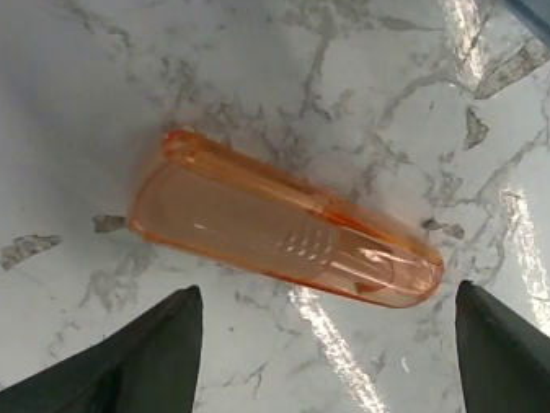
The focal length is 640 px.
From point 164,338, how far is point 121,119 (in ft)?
0.17

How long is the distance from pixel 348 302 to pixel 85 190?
0.08 metres

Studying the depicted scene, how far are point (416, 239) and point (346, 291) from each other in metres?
0.03

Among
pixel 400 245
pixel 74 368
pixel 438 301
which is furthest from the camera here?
pixel 438 301

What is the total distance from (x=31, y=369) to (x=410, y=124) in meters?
0.12

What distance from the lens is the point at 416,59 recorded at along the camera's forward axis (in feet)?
0.47

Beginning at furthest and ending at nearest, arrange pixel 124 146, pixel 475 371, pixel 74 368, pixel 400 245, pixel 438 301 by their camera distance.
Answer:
pixel 438 301 → pixel 400 245 → pixel 124 146 → pixel 475 371 → pixel 74 368

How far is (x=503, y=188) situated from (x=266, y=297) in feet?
0.23

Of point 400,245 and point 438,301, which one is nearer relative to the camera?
point 400,245

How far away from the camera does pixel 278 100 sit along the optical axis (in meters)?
0.15

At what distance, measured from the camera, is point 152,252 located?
164mm

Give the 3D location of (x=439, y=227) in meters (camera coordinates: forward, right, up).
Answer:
(0.173, 0.046, -0.006)

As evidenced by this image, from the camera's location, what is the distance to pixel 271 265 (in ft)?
0.51

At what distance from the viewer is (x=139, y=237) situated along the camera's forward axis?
16.1 centimetres

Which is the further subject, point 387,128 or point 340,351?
point 340,351

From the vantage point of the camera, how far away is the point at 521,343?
0.10m

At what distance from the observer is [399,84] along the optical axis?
147mm

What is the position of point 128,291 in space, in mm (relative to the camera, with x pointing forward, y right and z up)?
(170, -38, -22)

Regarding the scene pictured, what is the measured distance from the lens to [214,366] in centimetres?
19.1

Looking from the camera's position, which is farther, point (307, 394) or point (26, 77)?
point (307, 394)

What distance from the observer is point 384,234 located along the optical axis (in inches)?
6.60

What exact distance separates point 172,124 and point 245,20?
0.03m

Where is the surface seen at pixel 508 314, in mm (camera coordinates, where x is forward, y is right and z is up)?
(118, 45, -21)
